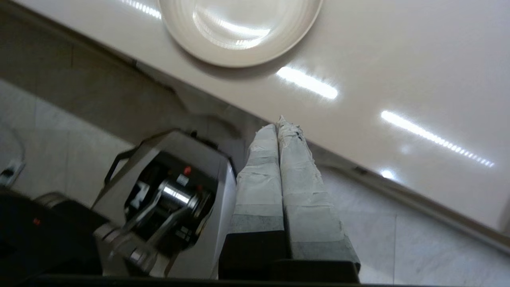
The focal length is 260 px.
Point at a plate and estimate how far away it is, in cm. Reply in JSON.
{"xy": [236, 33], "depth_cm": 33.2}
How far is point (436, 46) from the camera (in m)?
0.316
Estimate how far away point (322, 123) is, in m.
0.322
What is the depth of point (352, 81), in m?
0.321
